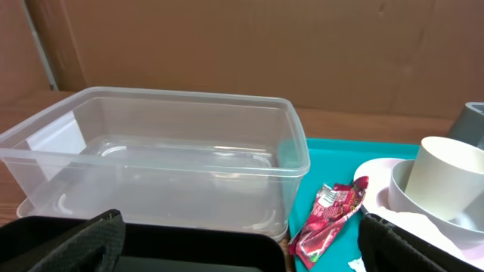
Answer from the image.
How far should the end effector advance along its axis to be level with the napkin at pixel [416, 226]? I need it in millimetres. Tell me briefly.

The gripper's remaining advance to be level with the napkin at pixel [416, 226] is 110 millimetres.

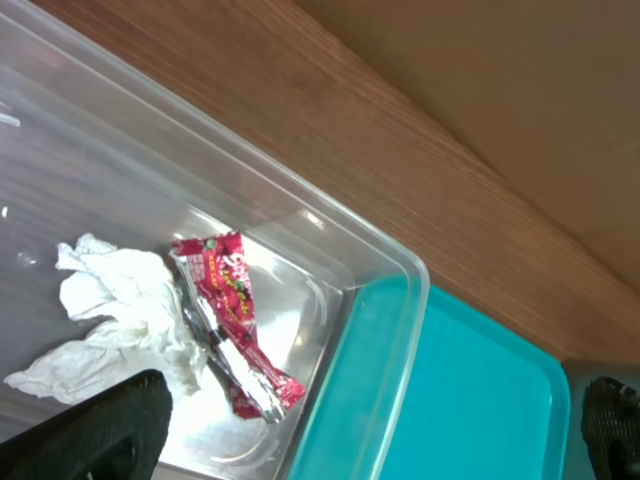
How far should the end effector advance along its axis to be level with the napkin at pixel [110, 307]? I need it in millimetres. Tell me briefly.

The gripper's remaining advance to be level with the napkin at pixel [110, 307] is 149 millimetres.

